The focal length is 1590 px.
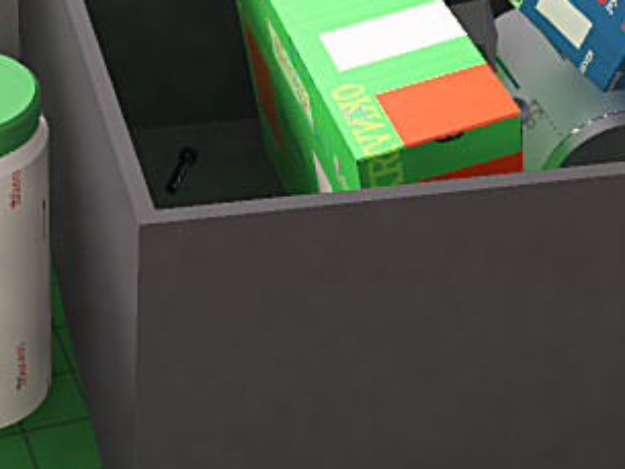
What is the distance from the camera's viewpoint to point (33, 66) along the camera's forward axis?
737 millimetres

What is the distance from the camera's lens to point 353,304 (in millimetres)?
545

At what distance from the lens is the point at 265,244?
51.8cm

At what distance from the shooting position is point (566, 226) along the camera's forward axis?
1.805ft

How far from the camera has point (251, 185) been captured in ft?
2.638

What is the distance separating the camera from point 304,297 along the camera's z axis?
53.7 centimetres

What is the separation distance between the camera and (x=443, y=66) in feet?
1.996

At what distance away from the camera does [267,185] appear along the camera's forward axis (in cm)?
80.5
